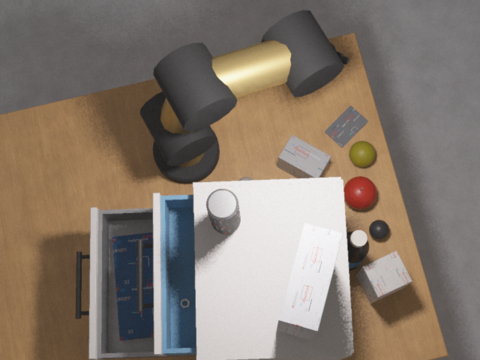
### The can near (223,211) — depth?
About 1.35 metres.

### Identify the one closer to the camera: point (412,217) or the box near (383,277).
The box near (383,277).

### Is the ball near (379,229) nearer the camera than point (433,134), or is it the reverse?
The ball near (379,229).

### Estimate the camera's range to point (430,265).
About 2.40 metres.

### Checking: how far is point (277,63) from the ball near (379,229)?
About 0.45 metres.

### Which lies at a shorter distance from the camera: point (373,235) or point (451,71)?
Point (373,235).

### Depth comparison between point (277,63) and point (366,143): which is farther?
Point (366,143).

